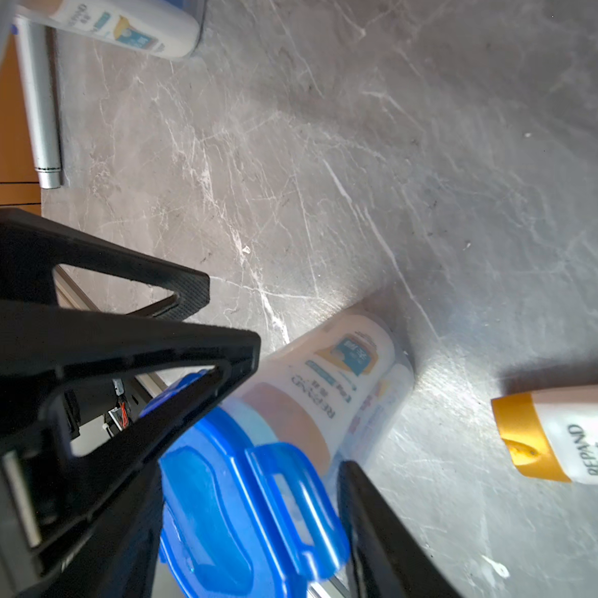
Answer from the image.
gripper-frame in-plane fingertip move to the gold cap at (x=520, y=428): Right by 13 cm / down by 4 cm.
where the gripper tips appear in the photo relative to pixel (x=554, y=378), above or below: Below.
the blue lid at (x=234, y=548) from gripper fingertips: 5 cm.
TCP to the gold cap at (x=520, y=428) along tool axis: 6 cm.
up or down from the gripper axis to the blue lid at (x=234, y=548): Down.
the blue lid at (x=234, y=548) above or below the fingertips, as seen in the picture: Below.
